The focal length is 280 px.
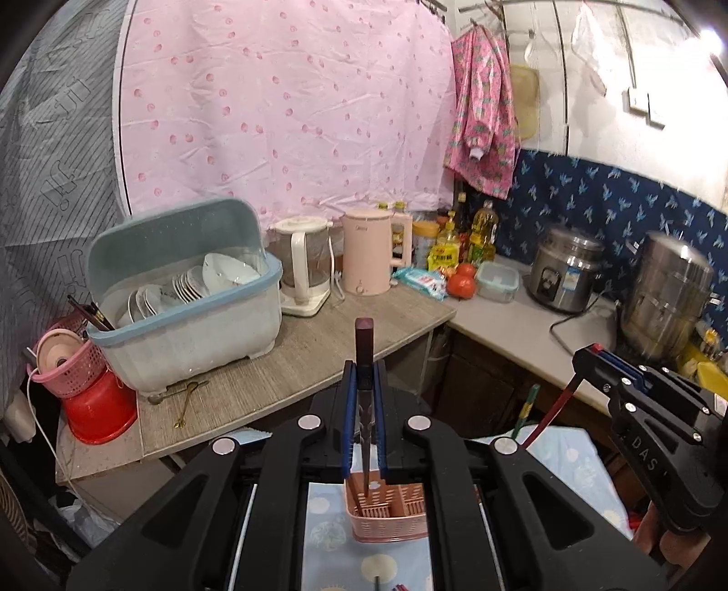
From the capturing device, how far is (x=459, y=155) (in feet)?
3.00

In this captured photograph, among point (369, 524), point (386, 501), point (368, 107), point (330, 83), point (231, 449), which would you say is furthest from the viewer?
point (368, 107)

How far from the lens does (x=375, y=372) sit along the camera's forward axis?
0.11m

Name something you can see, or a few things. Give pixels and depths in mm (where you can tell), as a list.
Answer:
- dark purple chopstick (364, 336)
- red basin (100, 409)
- green stick (525, 409): 249 mm
- wooden counter (318, 345): 607 mm
- rice cooker (564, 272): 699 mm
- blue-rimmed dish box (199, 327): 419 mm

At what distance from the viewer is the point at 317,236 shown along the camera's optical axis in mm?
687

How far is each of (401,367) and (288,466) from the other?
3.054 feet

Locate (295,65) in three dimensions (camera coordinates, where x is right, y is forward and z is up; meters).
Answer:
(-0.181, 0.537, 0.607)

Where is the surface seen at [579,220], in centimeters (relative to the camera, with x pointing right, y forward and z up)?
(83.9, 82.9, 29.4)

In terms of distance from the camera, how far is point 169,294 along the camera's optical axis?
0.52 meters

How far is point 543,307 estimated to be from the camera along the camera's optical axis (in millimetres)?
809

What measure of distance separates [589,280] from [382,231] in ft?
2.23

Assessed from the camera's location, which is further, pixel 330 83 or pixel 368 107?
pixel 368 107

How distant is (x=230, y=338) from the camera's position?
473 millimetres

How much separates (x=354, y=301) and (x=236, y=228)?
1.214ft

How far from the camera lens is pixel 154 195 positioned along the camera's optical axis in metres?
0.49

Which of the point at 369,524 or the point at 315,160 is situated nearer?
the point at 369,524

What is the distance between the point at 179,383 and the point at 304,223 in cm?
47.9

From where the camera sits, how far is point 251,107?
1.720 ft
